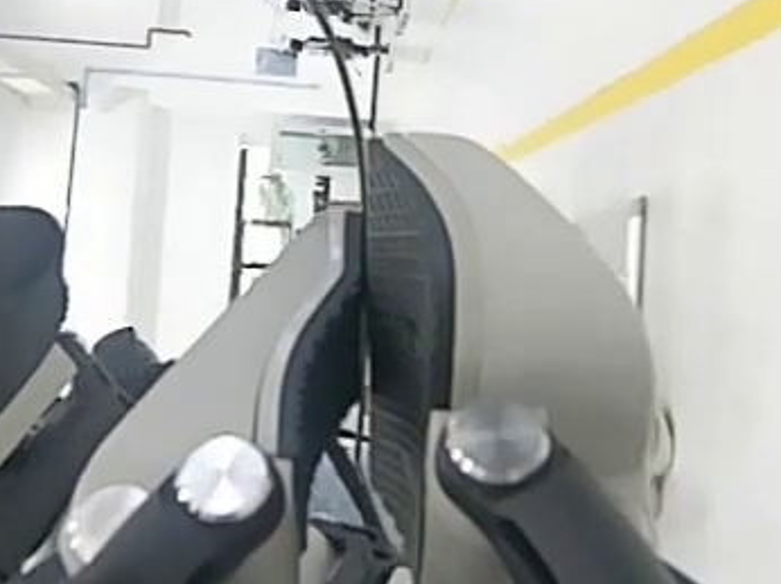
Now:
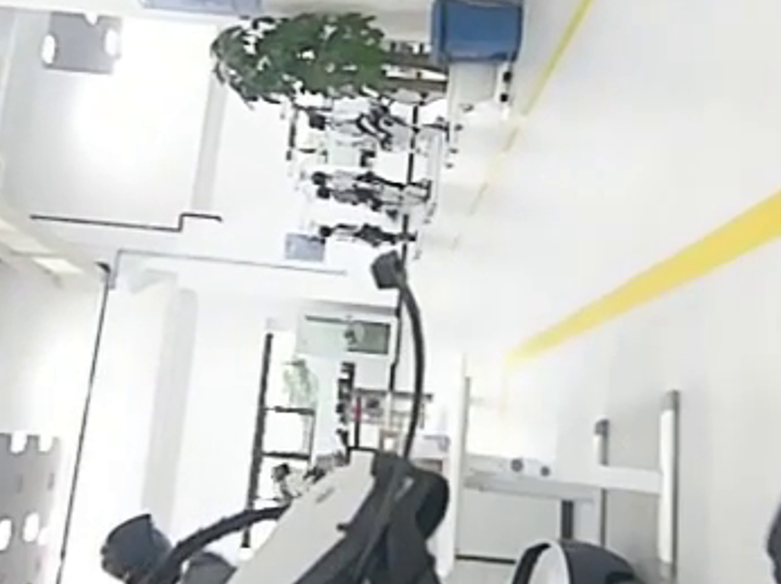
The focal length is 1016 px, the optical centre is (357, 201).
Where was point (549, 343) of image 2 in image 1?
[521, 152]
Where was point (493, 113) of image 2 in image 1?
out of view
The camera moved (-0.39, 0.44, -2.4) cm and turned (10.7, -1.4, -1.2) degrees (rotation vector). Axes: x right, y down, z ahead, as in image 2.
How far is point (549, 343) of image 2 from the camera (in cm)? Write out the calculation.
In image 1: (521, 152)
Lens distortion: small
With the camera's turn undone = (521, 152) rotated by (-10.7, 1.4, 1.2) degrees = (547, 347)
Shift in y = 347 - 343 = 4 px, too small to triangulate
Estimated depth: about 420.5 cm
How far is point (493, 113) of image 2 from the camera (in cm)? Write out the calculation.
In image 1: out of view, so can't triangulate
Estimated depth: about 605.3 cm
